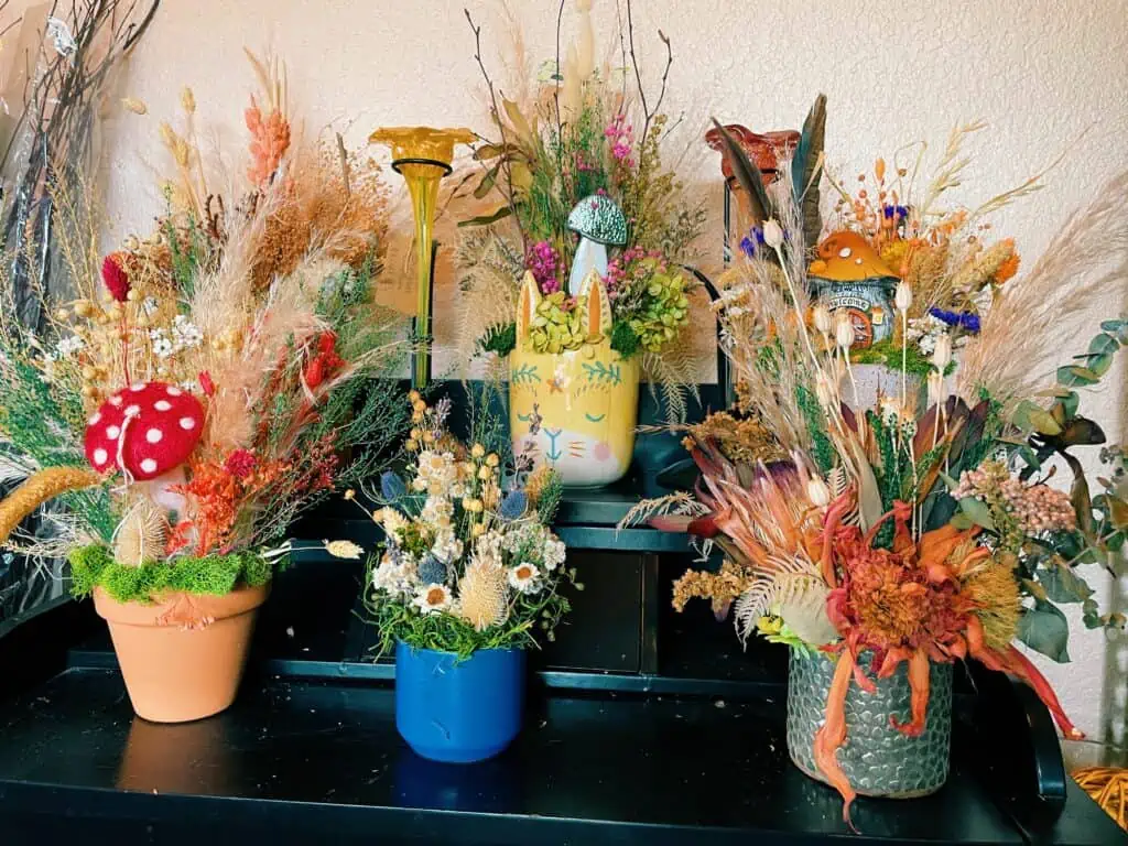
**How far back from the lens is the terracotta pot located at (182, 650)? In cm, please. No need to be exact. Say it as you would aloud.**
ninety-six centimetres

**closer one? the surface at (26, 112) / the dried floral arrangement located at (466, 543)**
the dried floral arrangement located at (466, 543)

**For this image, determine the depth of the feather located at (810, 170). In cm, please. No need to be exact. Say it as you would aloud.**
ninety-eight centimetres

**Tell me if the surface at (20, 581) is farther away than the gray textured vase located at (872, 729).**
yes

